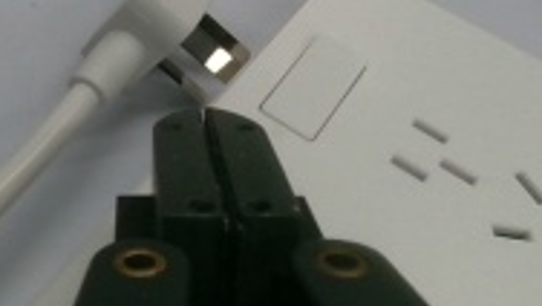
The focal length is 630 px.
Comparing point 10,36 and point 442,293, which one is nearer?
point 442,293

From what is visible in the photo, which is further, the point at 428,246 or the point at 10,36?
the point at 10,36

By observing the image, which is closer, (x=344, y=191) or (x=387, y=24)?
(x=344, y=191)

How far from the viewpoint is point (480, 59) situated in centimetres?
16.8

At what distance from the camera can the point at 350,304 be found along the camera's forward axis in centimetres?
7.0

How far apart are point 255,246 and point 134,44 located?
0.255 ft

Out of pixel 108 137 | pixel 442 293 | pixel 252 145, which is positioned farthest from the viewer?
pixel 108 137

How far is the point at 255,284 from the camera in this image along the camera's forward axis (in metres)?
0.080

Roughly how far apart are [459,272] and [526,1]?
0.433 feet

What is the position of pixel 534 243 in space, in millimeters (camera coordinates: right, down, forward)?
(52, 18, 140)

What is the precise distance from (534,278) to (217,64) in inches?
3.20

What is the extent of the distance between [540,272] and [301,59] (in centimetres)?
6.5

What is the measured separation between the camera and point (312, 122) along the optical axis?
142mm

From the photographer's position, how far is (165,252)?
7.4 cm

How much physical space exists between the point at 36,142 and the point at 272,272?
66 mm

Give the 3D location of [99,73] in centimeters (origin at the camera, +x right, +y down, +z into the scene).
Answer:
(-3.8, -1.8, 13.5)

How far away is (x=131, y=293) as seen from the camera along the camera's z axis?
0.066 m

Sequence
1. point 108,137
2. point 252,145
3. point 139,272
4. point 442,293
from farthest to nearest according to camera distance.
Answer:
point 108,137, point 442,293, point 252,145, point 139,272

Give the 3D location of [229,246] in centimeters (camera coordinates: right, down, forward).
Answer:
(-0.6, 1.2, 8.1)

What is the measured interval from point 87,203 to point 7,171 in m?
0.030

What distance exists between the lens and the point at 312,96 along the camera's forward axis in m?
0.146

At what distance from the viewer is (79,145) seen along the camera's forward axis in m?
0.152

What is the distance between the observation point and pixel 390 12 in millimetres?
170
